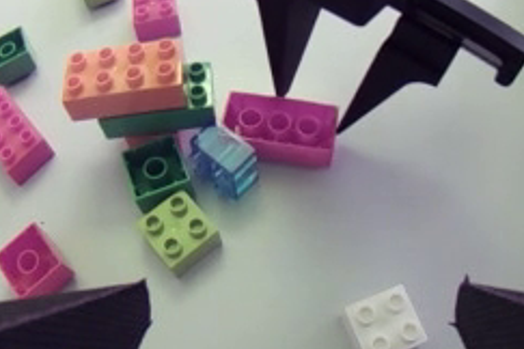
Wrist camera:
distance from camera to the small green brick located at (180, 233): 24 cm.
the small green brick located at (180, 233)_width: 3 cm.
